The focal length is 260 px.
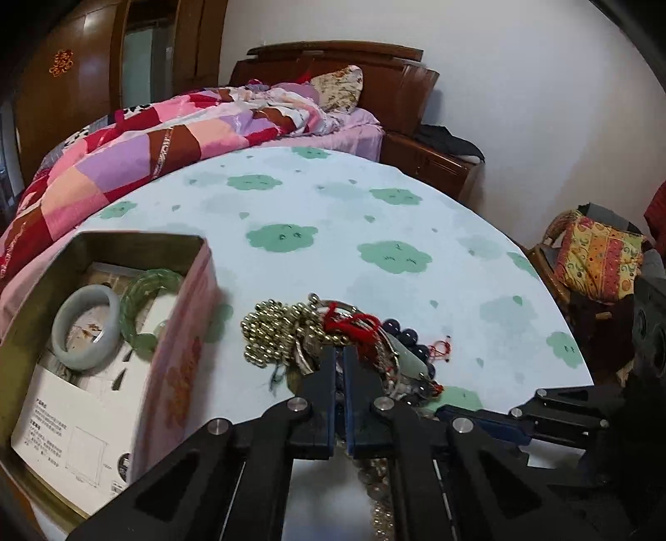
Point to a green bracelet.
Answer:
(142, 298)

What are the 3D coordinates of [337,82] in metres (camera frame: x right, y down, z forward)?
(0.010, -1.270, 1.216)

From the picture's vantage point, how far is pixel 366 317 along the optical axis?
0.144m

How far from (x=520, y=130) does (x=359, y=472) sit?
1.767m

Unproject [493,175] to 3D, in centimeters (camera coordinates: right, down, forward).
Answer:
(101.2, -71.4, 130.7)

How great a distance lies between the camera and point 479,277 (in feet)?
0.757

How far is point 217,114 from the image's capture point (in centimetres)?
79.5

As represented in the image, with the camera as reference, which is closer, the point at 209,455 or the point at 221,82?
the point at 209,455

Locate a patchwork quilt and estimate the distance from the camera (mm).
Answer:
(146, 137), 541 mm

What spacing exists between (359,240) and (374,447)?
203 millimetres

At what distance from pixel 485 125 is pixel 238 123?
1.400m

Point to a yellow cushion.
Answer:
[595,258]

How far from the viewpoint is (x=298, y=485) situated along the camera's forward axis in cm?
10.1

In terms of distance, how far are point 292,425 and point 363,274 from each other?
0.515 feet

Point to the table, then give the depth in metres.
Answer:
(333, 217), 0.265 metres

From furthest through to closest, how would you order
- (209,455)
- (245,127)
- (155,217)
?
(245,127) → (155,217) → (209,455)

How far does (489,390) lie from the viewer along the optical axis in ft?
0.487

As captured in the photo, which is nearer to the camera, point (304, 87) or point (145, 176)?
point (145, 176)

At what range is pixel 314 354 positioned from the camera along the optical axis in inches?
5.20

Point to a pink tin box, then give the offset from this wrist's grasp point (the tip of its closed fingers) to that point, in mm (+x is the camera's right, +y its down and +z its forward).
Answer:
[183,333], offset (-81, -10, -13)

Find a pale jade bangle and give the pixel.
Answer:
(88, 329)

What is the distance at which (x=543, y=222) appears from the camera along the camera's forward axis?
1.231 meters

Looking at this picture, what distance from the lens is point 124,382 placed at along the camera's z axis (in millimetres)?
111
